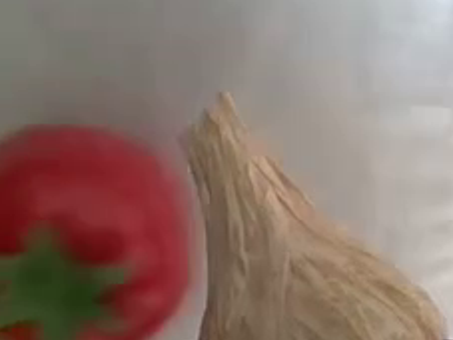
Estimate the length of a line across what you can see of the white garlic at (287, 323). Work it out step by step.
Actual span ≈ 3.8 cm
Endpoints: (200, 336), (431, 302)
Span in pixels = √((431 - 200)² + (336 - 302)²) = 233 px
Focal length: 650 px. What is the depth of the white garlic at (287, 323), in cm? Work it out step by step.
Distance = focal length · actual span / span in pixels = 650 · 3.8 / 233 = 10.6 cm
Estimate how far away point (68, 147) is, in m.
0.16
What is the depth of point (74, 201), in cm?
14.6
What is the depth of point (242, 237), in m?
0.11
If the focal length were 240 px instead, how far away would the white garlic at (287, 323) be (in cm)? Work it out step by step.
Distance = focal length · actual span / span in pixels = 240 · 3.8 / 233 = 3.9 cm
